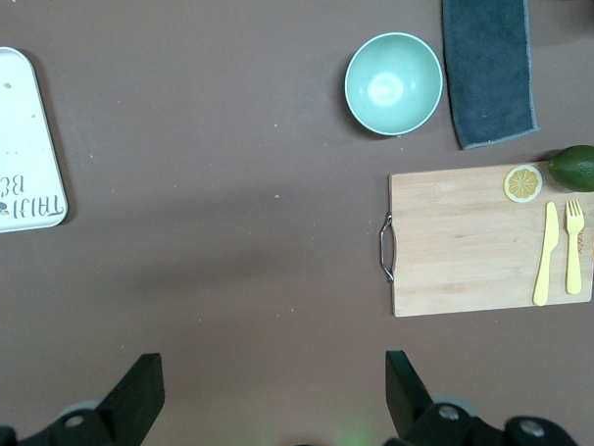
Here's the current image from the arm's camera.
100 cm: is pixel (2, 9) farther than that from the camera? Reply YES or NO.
NO
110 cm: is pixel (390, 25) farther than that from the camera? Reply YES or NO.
NO
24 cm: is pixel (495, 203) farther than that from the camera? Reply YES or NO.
YES
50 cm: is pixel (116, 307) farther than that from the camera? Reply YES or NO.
YES
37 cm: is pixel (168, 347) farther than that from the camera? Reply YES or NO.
YES
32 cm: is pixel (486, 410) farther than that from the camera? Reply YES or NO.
YES
